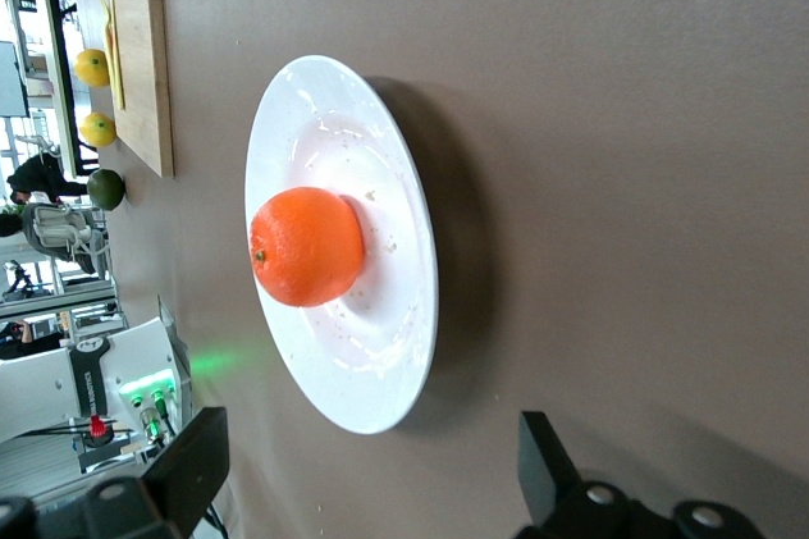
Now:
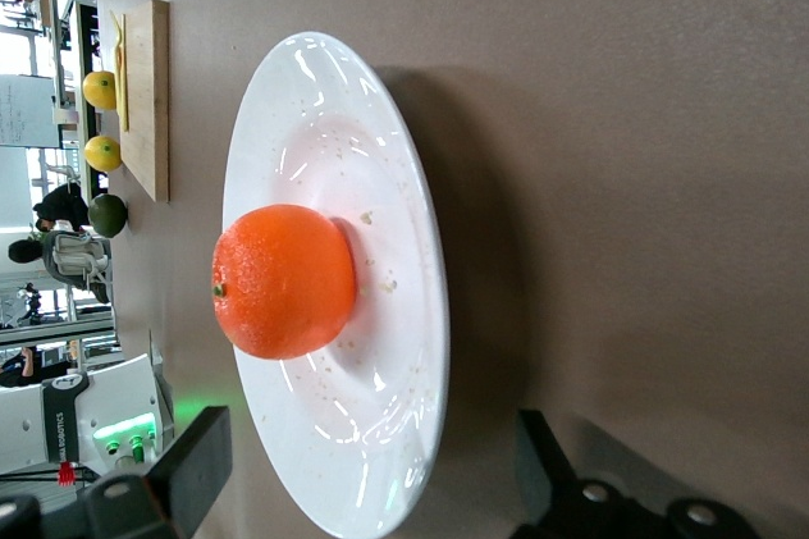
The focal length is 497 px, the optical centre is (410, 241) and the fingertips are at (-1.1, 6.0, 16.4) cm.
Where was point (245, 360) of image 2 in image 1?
[272, 312]
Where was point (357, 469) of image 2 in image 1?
[371, 386]
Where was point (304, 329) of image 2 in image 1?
[327, 283]
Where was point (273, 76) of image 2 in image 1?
[288, 84]
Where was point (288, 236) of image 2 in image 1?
[312, 212]
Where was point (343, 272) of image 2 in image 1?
[354, 238]
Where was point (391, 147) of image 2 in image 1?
[390, 147]
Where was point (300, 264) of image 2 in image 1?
[322, 234]
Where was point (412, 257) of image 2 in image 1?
[408, 226]
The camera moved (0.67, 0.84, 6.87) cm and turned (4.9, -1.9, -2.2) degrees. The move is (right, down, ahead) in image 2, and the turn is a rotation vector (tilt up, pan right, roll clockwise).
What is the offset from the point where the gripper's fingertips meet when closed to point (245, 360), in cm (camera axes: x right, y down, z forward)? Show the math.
Same point in image 1: (272, 312)
Lens distortion: small
Without the rotation = (272, 312) rotated by (-4.9, 1.9, 2.2) degrees = (284, 350)
Parallax in x = 284 - 245 = 39 px
Pixels from centre = 284 - 410 = -126 px
Depth = (focal length × move right - pixels from centre × move ahead) / parallax = (497 × 0.67 - (-126) × 6.87) / 39 = (332.99 - (-865.62)) / 39 = 1198.61 / 39 = 30.7 cm
Right of the camera = (x - centre x) × depth / focal length = (245 - 410) × 30.7 / 497 = -10.2 cm
Down from the camera = (y - centre y) × depth / focal length = (360 - 241) × 30.7 / 497 = 7.4 cm
From the fingertips = (right, down, depth) - fingertips = (-10.2, 7.4, 30.7) - (-1.1, 6.0, 16.4) = (-9.1, 1.4, 14.3) cm
Would the fingertips close on that exact spot? no
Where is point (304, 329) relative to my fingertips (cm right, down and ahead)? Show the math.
Same point in image 1: (327, 283)
Lens distortion: small
Without the rotation = (327, 283) rotated by (-4.9, 1.9, 2.2) degrees = (341, 323)
Parallax in x = 341 - 304 = 37 px
Pixels from centre = 341 - 410 = -69 px
Depth = (focal length × move right - pixels from centre × move ahead) / parallax = (497 × 0.67 - (-69) × 6.87) / 37 = (332.99 - (-474.03)) / 37 = 807.02 / 37 = 21.8 cm
Right of the camera = (x - centre x) × depth / focal length = (304 - 410) × 21.8 / 497 = -4.6 cm
Down from the camera = (y - centre y) × depth / focal length = (329 - 241) × 21.8 / 497 = 3.9 cm
From the fingertips = (right, down, depth) - fingertips = (-4.6, 3.9, 21.8) - (-1.1, 6.0, 16.4) = (-3.5, -2.1, 5.4) cm
Would the fingertips close on that exact spot? no
